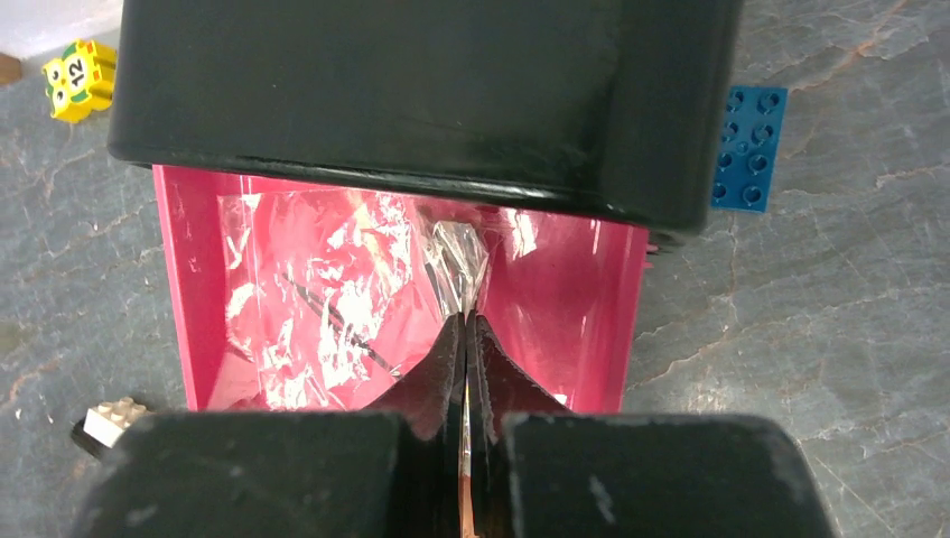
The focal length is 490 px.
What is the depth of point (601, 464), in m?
0.03
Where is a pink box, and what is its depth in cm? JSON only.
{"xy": [185, 291], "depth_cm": 19.2}
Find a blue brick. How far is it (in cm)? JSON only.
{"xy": [750, 147], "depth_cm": 24.8}
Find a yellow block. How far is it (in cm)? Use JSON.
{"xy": [81, 76], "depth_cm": 40.6}
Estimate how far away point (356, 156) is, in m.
0.12
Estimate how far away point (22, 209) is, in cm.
46.0
